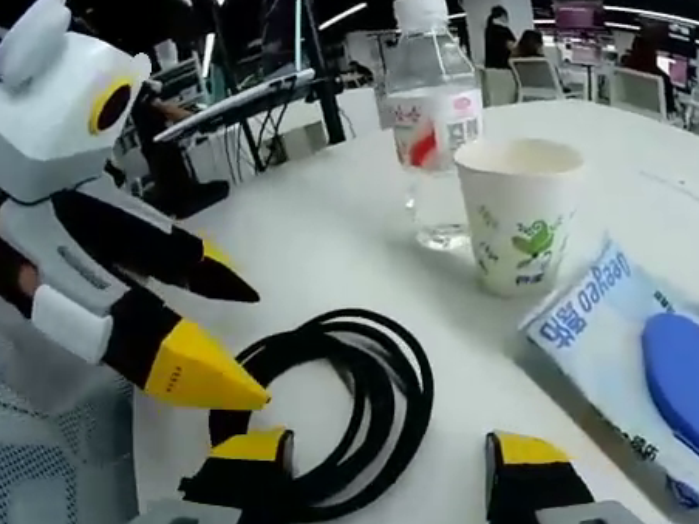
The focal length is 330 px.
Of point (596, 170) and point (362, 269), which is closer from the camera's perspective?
point (362, 269)

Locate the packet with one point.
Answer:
(681, 379)

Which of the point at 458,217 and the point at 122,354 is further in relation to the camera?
the point at 458,217

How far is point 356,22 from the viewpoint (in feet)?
14.958

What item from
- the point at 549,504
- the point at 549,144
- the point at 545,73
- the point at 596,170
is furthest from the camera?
the point at 545,73

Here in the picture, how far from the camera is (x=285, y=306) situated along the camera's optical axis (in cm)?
21.8

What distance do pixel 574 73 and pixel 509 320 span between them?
3582 millimetres

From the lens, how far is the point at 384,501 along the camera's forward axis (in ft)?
0.329

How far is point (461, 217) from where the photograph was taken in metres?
0.211

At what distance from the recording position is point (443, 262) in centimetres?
21.8

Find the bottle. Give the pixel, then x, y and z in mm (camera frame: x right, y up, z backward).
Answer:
(430,108), at (44, 89, -170)

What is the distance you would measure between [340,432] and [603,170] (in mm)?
398

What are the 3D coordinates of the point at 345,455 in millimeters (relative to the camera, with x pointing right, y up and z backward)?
(-3, -80, -120)

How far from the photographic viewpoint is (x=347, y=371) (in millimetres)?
160

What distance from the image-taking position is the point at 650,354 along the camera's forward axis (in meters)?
0.100

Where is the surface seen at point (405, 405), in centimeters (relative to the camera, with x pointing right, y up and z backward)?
(2.4, -6.4, -13.5)

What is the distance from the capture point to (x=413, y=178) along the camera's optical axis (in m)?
0.208

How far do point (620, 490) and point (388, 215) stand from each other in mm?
269

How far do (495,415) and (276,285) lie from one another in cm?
17.8

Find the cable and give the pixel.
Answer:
(340, 410)
